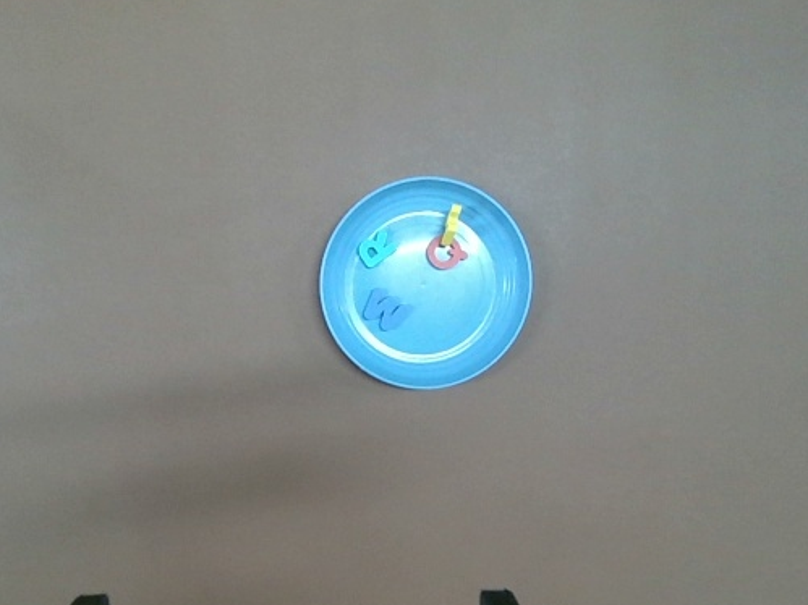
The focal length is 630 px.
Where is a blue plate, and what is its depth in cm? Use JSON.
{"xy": [423, 313], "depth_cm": 60.6}
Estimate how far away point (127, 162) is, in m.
0.602
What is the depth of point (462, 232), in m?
0.592
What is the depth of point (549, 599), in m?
0.651
